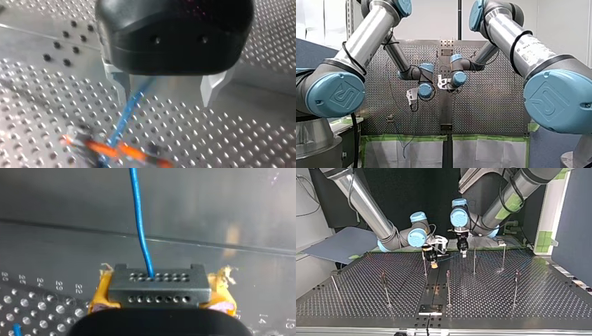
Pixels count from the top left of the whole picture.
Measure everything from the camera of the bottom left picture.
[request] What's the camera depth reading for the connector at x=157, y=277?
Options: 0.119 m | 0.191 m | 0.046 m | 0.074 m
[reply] 0.119 m
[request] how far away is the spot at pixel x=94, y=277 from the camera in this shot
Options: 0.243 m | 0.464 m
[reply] 0.243 m
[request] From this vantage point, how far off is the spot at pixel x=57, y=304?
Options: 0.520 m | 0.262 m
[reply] 0.262 m
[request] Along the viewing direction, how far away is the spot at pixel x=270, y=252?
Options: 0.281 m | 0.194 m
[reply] 0.194 m
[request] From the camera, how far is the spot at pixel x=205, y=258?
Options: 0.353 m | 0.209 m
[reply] 0.209 m
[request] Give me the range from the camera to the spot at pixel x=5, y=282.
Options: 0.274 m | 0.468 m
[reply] 0.274 m
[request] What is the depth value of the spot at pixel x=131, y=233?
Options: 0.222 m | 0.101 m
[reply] 0.222 m
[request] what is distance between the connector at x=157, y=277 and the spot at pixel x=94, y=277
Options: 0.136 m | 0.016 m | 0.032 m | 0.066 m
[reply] 0.136 m
